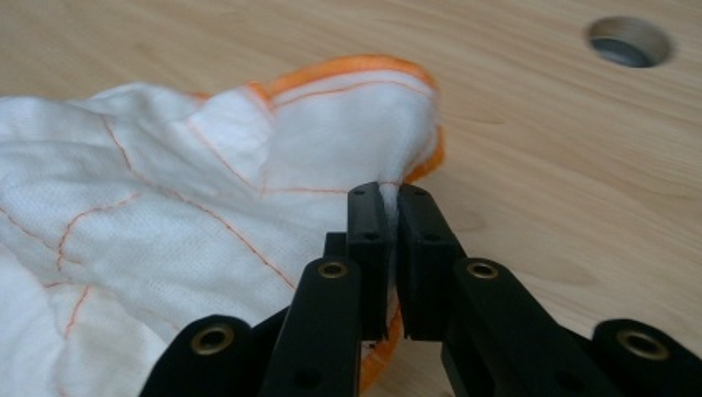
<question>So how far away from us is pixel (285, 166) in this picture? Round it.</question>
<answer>~17 cm.</answer>
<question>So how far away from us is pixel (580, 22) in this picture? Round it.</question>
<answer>~23 cm.</answer>
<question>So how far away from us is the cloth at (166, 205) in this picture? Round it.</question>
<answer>~15 cm.</answer>
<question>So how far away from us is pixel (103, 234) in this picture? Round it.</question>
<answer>~15 cm.</answer>
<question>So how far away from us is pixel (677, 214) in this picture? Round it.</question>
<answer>~16 cm.</answer>
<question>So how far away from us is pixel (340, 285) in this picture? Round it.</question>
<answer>~7 cm.</answer>
